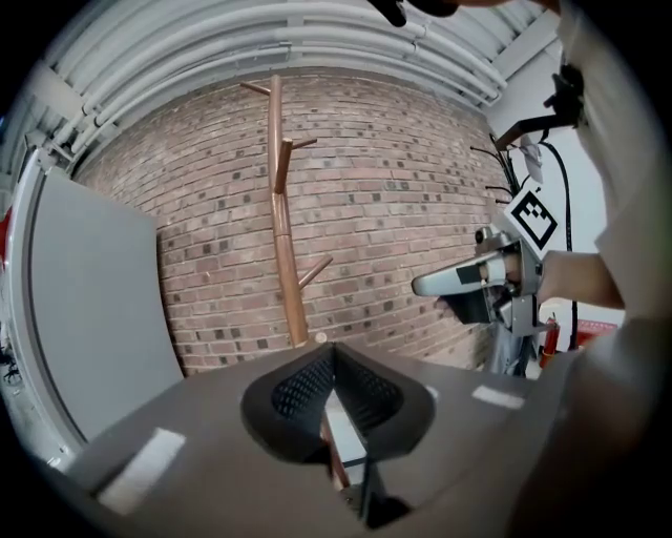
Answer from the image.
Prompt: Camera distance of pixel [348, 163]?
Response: It's about 24.6 in away.

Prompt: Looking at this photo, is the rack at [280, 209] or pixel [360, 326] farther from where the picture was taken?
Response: pixel [360, 326]

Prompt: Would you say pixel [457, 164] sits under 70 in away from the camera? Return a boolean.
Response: True

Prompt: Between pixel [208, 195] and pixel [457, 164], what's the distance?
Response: 53.6 in or so.

